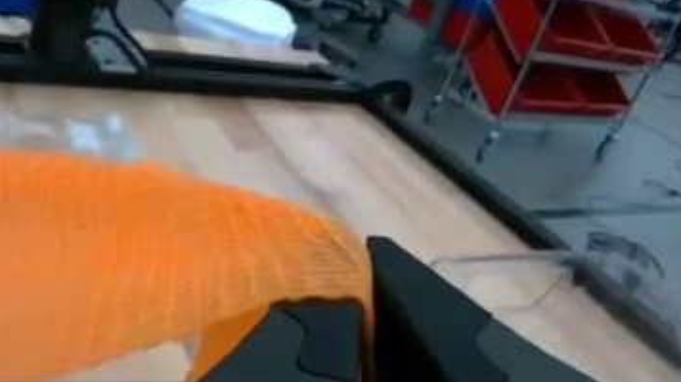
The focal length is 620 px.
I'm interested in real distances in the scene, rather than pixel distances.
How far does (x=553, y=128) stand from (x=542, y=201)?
3.620ft

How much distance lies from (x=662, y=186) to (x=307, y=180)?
3.601 metres

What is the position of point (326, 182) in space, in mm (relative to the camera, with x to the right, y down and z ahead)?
(-14, -8, 577)

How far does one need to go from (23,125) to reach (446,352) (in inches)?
19.98

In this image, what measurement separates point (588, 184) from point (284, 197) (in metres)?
3.136

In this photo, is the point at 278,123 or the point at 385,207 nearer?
the point at 385,207

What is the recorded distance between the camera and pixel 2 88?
20.78 inches

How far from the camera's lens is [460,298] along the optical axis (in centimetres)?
8.2

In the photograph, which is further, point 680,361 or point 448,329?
point 680,361

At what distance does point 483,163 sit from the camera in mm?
3124

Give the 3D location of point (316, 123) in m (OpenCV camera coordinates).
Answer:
(-0.028, -0.076, 0.691)

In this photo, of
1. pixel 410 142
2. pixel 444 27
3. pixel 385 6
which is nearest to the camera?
pixel 410 142

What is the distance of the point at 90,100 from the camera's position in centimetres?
56.5

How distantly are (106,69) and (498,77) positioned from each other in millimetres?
2776

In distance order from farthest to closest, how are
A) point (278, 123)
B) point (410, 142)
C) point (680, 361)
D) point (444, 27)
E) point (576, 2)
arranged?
point (444, 27) → point (576, 2) → point (410, 142) → point (278, 123) → point (680, 361)

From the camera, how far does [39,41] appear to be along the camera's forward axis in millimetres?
556

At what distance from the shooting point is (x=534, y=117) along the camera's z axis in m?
3.257

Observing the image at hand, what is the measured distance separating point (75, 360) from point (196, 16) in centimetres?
185.2

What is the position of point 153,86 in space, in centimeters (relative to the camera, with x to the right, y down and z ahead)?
(-19.3, -10.7, 62.4)

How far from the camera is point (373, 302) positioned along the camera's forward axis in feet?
0.287

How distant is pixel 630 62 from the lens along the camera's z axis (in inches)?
133.20

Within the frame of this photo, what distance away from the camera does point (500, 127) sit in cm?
319.4

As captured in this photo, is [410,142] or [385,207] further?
[410,142]
